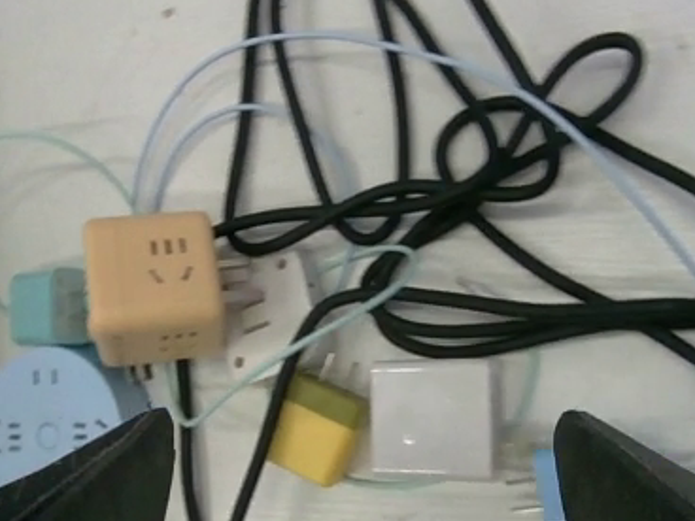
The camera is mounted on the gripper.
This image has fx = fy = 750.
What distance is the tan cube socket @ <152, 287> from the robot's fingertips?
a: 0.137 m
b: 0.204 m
b
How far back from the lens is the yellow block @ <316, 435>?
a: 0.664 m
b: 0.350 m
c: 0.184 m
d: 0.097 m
b
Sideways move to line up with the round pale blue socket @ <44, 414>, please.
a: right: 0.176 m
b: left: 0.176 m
b
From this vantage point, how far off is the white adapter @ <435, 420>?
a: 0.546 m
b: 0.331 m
b
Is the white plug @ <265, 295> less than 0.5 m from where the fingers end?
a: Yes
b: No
a
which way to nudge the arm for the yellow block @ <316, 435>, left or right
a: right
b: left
b
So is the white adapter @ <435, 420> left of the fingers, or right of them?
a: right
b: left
a
